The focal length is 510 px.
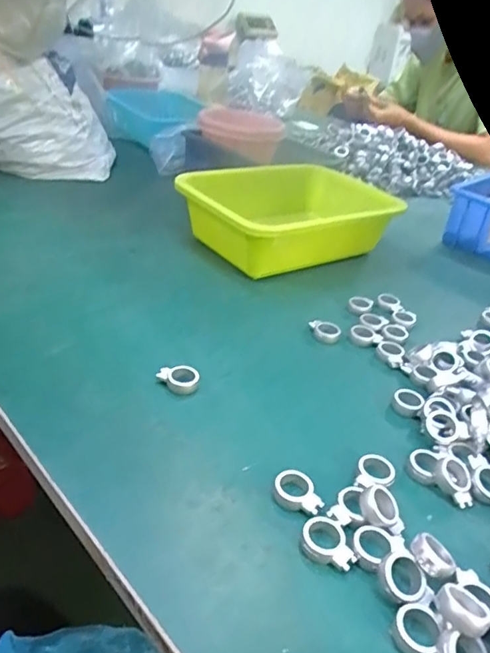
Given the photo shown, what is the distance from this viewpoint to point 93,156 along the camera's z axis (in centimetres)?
84.1

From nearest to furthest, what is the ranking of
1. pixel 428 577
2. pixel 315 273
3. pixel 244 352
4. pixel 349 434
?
pixel 428 577 → pixel 349 434 → pixel 244 352 → pixel 315 273

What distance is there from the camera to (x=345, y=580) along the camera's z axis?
295 millimetres

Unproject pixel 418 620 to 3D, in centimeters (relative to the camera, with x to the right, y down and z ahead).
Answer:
(9.4, 15.9, 27.7)

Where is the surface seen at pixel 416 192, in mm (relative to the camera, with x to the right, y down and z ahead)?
(327, -256, 970)

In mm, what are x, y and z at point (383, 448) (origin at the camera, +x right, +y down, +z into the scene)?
(105, 93, 390)

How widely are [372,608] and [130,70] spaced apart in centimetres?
134.3

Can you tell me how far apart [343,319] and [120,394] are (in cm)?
25.6

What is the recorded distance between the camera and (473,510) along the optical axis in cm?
34.9

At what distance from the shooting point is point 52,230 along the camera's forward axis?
0.597 m

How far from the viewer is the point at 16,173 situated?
0.776 meters

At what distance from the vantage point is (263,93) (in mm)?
1412

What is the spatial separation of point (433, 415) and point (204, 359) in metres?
0.196

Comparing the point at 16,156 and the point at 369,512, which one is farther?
the point at 16,156

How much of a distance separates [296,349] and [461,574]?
0.791ft

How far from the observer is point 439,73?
144.8 cm

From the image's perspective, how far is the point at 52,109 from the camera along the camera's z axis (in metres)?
0.783

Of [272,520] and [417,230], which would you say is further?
[417,230]

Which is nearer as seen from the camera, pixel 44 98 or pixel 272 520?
pixel 272 520

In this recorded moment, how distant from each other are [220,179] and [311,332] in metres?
0.281

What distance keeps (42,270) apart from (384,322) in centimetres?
36.0

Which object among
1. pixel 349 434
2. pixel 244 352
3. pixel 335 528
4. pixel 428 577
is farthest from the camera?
pixel 244 352

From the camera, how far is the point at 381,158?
98.2 cm
